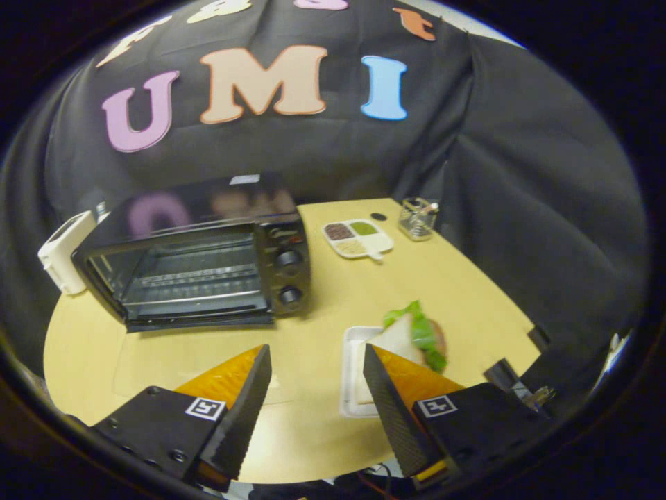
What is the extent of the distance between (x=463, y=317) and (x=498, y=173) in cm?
71.6

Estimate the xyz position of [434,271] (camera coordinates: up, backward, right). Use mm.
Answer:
(-53, -476, 230)

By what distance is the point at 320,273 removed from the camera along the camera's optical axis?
0.45m

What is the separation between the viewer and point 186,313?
0.29 metres

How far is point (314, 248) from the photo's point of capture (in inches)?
20.85

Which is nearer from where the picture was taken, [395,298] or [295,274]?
[295,274]

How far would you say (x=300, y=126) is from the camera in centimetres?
57.1

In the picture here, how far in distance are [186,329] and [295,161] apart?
0.59 metres

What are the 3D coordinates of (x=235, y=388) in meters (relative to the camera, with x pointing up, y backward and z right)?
(-0.072, -0.078, -0.044)

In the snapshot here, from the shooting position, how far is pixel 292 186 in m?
0.69

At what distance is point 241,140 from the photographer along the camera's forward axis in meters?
0.55

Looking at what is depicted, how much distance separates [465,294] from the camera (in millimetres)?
410

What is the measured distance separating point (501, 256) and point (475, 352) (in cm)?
69.2

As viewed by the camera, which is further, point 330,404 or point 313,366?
point 313,366

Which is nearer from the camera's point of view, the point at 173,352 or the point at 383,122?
the point at 173,352

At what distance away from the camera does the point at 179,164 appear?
0.52 metres

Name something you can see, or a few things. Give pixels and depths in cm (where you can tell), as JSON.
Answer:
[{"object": "clear glass holder", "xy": [417, 219]}, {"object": "black toaster oven", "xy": [198, 267], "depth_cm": 38.0}, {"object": "round wooden table", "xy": [322, 305], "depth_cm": 38.1}, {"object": "white plate", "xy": [349, 363], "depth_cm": 27.1}, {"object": "sandwich", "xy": [417, 337], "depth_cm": 18.1}, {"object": "white box", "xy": [66, 254]}]

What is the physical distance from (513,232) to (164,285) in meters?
1.09
